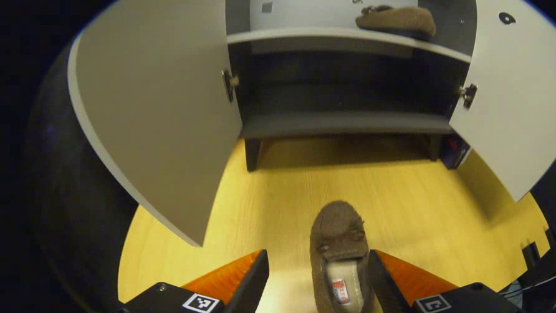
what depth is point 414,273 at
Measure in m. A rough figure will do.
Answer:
Roughly 0.07 metres.
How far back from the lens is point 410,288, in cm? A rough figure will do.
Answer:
Looks like 6 centimetres.
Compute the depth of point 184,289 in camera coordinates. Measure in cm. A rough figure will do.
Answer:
6 centimetres or so.
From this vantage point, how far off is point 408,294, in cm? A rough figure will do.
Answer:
About 5 centimetres from the camera.
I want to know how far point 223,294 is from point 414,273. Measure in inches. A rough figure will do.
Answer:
4 inches or so.
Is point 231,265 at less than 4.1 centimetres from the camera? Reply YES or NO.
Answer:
NO
